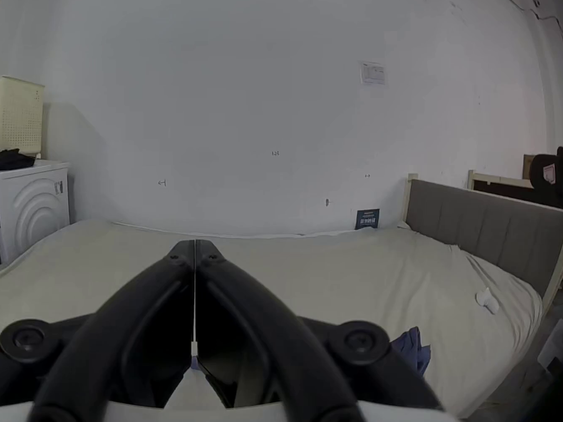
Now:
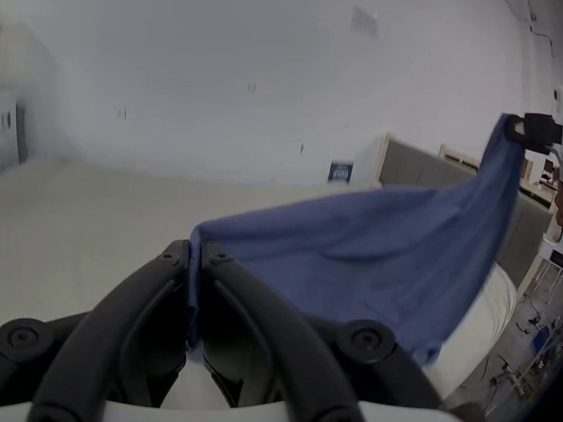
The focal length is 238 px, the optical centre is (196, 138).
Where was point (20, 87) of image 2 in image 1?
[69, 159]
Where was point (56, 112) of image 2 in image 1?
[102, 181]
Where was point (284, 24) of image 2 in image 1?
[298, 91]
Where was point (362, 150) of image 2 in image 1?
[386, 195]
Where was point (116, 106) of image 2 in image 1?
[156, 177]
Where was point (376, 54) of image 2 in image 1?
[388, 100]
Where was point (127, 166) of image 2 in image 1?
[167, 229]
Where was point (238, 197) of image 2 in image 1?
[268, 252]
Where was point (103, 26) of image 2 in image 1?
[140, 107]
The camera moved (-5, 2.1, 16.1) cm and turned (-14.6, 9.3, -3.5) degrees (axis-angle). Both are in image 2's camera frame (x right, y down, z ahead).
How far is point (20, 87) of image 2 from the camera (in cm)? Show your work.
Same point in image 1: (69, 159)
Lens distortion: too large to triangulate
Depth by eye: about 114.9 cm
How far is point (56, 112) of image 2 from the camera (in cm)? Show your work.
Same point in image 1: (102, 181)
Lens distortion: too large to triangulate
Depth by eye: about 117.9 cm
